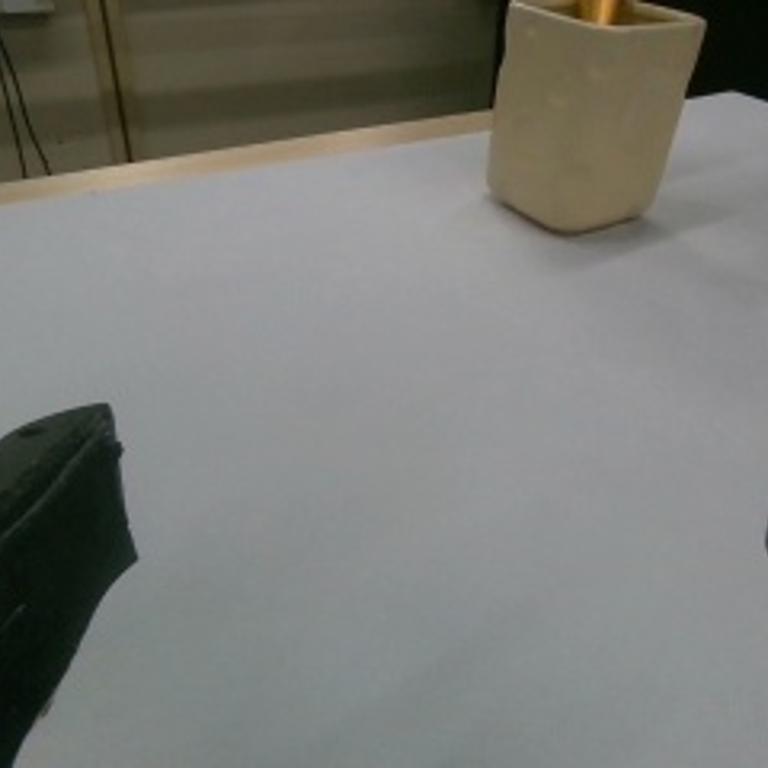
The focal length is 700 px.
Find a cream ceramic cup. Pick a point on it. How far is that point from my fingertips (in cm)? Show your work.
Where the fingertips would meet: at (438, 431), depth ≈ 11.4 cm
Cream ceramic cup: at (590, 88), depth ≈ 33.8 cm
Forward = object depth − fingertip depth = 33.8 − 11.4 = 22.4 cm
Right of the fingertips ≈ 9.4 cm
Down from the fingertips ≈ -15.3 cm
Total distance = √(forward² + right² + down²) = √(22.4² + 9.4² + (-15.3)²) = 28.7 cm
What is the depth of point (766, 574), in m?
0.210
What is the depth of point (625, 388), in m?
0.281
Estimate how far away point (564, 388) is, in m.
0.279
